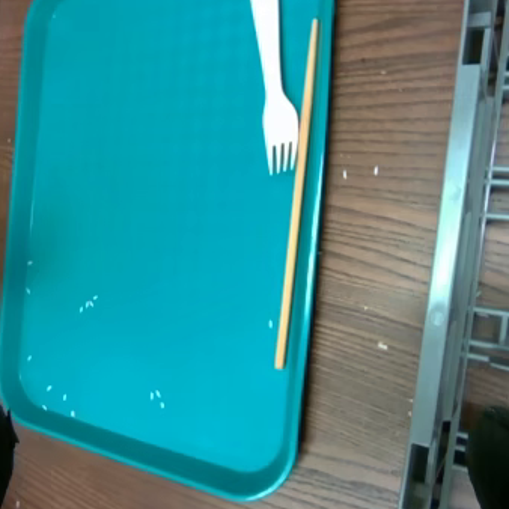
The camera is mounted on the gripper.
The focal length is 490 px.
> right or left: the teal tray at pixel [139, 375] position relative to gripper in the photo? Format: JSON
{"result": "left"}
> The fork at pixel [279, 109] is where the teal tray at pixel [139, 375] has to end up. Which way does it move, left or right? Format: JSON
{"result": "right"}
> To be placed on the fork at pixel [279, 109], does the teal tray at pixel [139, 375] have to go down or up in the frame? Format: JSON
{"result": "up"}
